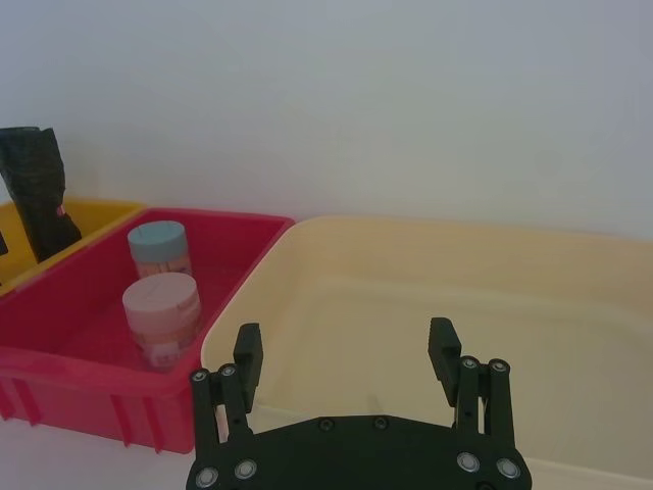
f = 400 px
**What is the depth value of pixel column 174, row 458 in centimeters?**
25.6

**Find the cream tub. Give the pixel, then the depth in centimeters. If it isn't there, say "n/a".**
column 345, row 343, 35.3cm

